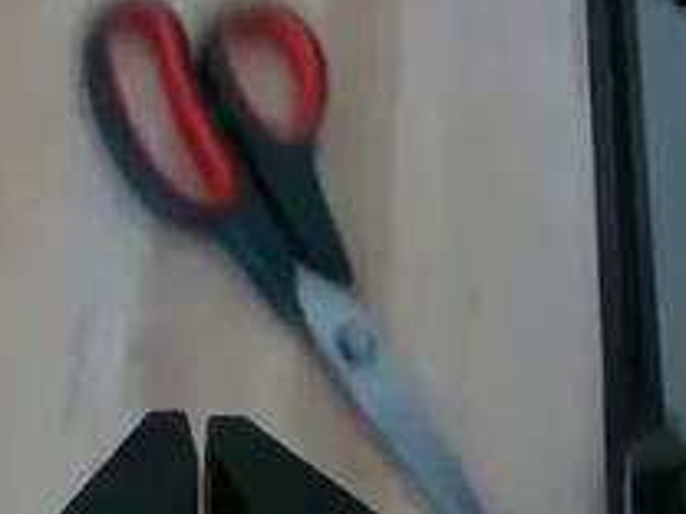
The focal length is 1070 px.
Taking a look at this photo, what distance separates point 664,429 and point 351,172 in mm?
113

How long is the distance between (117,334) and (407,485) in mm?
85

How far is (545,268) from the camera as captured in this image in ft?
1.108

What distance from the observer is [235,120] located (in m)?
0.294

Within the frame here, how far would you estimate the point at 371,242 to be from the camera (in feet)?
1.021

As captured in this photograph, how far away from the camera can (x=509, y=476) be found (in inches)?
11.88

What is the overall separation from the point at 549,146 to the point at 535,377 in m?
0.080

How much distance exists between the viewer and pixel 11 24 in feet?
0.927

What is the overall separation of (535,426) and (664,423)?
0.129 ft

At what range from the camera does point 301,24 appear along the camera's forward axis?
12.53 inches

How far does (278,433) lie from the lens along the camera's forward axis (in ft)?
0.899

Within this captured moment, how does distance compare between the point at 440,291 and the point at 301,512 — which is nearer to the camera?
the point at 301,512

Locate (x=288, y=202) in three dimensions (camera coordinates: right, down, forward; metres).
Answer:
(-0.016, -0.015, 0.292)

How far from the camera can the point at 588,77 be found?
38.0 centimetres

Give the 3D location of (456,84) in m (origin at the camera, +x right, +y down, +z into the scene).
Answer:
(0.033, -0.054, 0.351)

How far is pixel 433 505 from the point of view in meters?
0.286

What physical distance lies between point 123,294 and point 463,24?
6.21 inches

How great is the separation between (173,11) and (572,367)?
0.153 metres

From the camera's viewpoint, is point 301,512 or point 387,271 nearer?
point 301,512

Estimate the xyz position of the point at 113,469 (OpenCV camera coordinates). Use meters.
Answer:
(-0.019, 0.018, 0.088)
